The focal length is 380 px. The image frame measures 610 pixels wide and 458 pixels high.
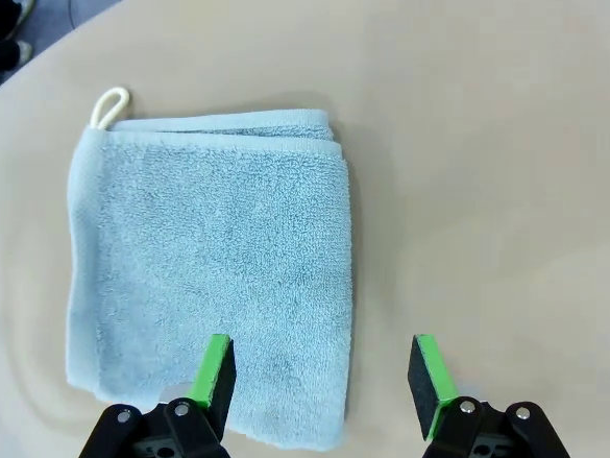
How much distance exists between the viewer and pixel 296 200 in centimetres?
17.5

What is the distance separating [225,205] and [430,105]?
0.111m

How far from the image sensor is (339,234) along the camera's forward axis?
176mm

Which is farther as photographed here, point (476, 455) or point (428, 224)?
point (428, 224)

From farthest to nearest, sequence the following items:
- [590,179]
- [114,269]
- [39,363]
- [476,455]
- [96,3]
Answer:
1. [96,3]
2. [39,363]
3. [114,269]
4. [590,179]
5. [476,455]

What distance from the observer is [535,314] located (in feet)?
0.559

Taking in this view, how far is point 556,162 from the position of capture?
0.512 feet

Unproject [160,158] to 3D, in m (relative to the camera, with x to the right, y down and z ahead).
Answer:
(-0.080, -0.039, 0.196)

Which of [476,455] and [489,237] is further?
[489,237]

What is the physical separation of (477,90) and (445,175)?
45 millimetres

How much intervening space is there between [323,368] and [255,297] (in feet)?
0.165

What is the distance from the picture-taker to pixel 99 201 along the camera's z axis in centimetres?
21.1

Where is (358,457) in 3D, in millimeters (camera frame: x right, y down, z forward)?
(34, 146, 211)

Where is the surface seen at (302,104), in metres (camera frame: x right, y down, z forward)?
(-0.001, -0.062, 0.182)

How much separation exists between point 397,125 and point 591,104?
0.106 meters

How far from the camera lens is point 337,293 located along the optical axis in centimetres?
17.9

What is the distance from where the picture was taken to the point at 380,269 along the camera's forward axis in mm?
187

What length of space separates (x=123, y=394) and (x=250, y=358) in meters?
0.101

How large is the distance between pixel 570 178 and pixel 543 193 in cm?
1.8

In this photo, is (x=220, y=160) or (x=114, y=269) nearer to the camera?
(x=220, y=160)

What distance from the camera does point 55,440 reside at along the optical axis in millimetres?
303

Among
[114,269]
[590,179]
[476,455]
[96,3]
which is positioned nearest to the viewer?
[476,455]

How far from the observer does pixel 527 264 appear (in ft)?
0.551
